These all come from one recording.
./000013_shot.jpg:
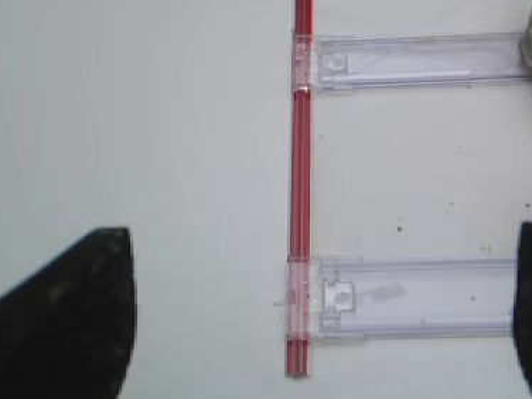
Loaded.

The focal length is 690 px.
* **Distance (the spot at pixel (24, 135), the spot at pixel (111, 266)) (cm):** 32
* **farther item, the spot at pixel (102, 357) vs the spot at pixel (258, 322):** spot at pixel (258, 322)
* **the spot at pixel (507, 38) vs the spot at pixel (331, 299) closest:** spot at pixel (331, 299)
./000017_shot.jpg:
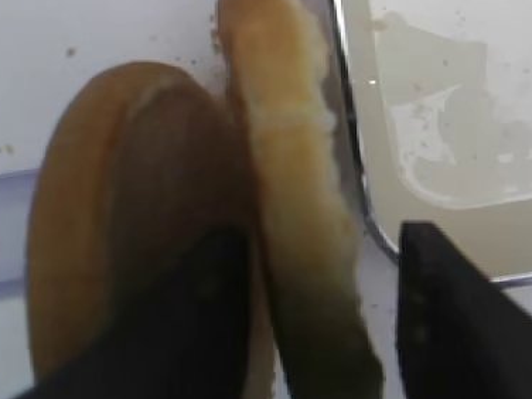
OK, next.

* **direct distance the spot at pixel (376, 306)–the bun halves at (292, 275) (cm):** 11
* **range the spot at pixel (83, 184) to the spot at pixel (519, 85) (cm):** 12
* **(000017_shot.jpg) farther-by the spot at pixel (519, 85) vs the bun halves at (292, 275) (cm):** 7
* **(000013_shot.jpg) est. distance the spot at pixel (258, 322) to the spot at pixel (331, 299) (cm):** 4
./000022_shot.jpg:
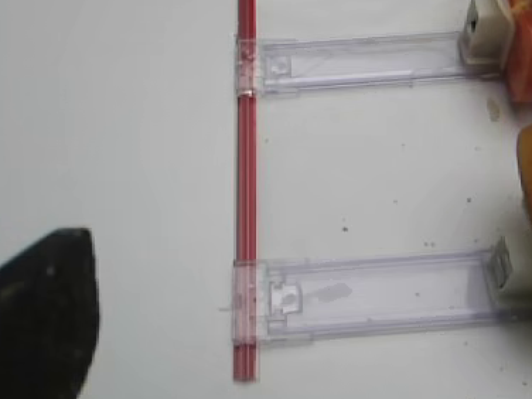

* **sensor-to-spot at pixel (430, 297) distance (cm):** 33
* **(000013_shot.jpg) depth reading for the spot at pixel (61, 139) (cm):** 40
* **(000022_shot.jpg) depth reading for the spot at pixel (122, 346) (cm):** 34
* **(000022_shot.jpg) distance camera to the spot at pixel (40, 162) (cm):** 39
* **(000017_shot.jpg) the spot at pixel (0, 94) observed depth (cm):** 18
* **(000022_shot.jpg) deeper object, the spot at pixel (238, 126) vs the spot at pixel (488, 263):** spot at pixel (238, 126)
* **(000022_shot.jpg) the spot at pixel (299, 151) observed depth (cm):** 38
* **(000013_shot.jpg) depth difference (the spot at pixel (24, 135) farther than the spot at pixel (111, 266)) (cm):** 29
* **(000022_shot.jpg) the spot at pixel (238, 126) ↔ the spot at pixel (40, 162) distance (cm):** 11
